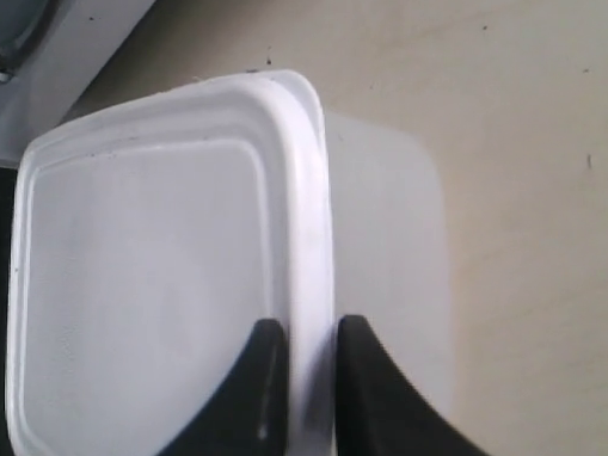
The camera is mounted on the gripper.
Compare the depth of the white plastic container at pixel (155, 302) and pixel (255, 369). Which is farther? The more distant is the white plastic container at pixel (155, 302).
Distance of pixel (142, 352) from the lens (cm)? Its depth is about 17.5 centimetres.
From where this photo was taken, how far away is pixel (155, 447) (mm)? Maybe 168 millimetres.
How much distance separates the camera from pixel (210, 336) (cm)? 15.0 centimetres or so.
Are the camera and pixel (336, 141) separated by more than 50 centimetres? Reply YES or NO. NO
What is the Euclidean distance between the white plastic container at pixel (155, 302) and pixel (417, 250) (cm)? Best guess: 7.9 centimetres.
